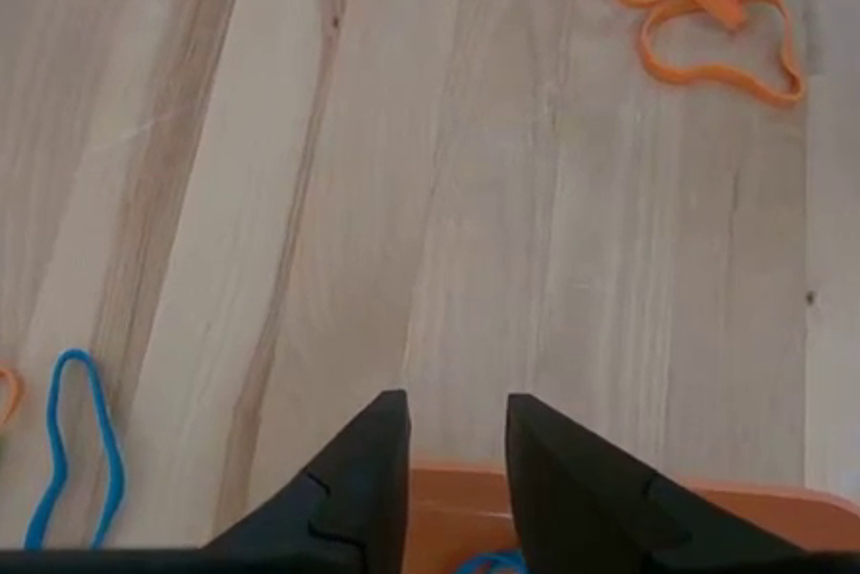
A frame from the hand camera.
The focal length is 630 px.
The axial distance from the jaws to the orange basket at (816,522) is 0.031m.
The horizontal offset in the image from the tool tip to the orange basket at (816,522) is 0.092m to the right.
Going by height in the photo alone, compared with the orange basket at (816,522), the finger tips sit higher.
